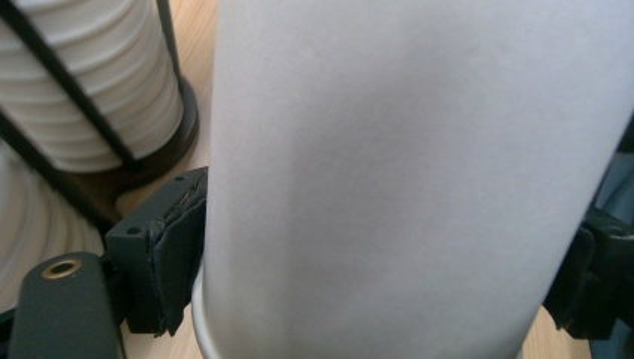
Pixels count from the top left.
* **farther one between the spot at (205, 96) and the cup wall located at (402, 172):** the spot at (205, 96)
* **the spot at (192, 84) observed depth:** 9.3 in
* **point-to-point distance the cup wall located at (402, 172)–the spot at (85, 24):** 5.1 in
* **the spot at (124, 289) camera depth:** 2.4 in
* **sensor-to-spot at (462, 130) distance:** 1.7 in
